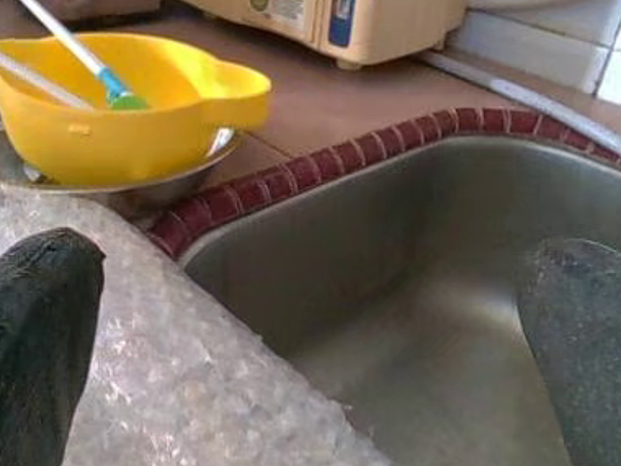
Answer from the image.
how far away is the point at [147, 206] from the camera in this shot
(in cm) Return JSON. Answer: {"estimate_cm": 29.0}
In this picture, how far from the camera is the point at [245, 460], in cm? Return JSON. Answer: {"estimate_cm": 17.0}
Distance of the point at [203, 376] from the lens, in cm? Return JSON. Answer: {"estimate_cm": 19.0}
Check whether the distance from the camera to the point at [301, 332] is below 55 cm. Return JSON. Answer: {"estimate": true}
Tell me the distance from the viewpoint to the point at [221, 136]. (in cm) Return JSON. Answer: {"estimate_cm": 31.4}
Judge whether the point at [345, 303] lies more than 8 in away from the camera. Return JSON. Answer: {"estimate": true}
